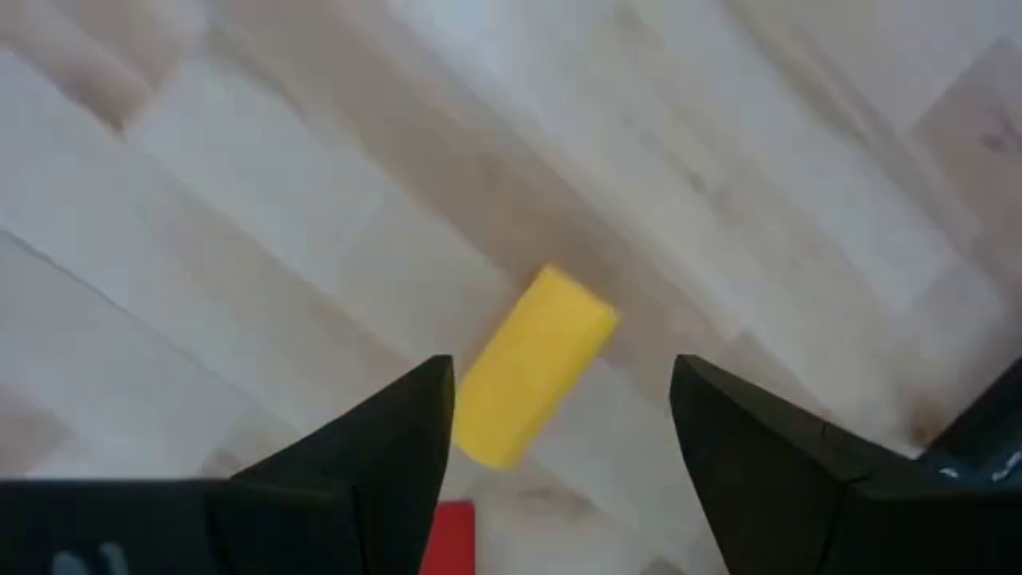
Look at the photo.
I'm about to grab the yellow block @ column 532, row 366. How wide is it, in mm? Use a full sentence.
The yellow block @ column 532, row 366 is approximately 29mm in width.

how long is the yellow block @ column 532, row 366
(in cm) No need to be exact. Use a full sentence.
A ruler laid along the yellow block @ column 532, row 366 would read about 6cm.

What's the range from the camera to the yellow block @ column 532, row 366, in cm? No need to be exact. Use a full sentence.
The yellow block @ column 532, row 366 lies at roughly 16cm from the camera.

